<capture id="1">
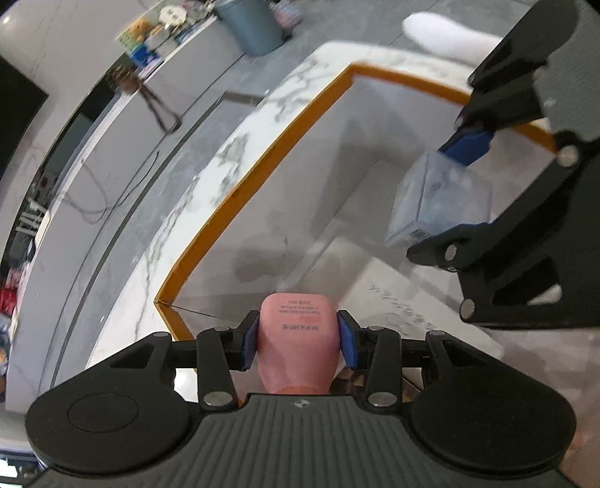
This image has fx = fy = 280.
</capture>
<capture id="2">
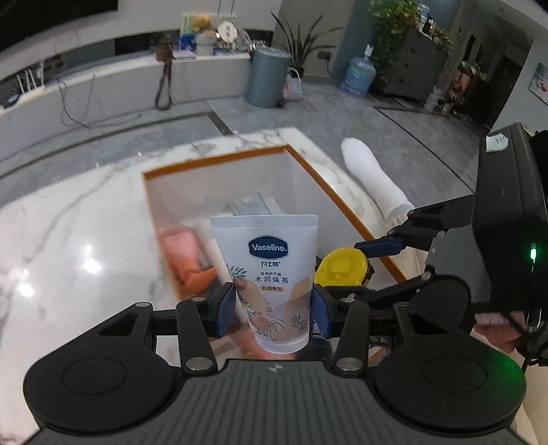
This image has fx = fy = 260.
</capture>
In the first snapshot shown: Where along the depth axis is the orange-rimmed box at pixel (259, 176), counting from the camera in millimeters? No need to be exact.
169

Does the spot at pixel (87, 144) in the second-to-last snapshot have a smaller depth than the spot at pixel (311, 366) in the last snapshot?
No.

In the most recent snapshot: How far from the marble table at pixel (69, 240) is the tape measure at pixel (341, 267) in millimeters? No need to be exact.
397

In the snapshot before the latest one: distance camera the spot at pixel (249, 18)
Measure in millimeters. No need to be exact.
1038

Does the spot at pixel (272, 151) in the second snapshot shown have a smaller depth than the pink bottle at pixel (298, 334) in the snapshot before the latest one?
No.

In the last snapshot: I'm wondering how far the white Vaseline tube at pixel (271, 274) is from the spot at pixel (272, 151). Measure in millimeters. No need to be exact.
264

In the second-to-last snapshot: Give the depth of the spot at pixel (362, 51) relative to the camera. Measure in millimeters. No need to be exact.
325

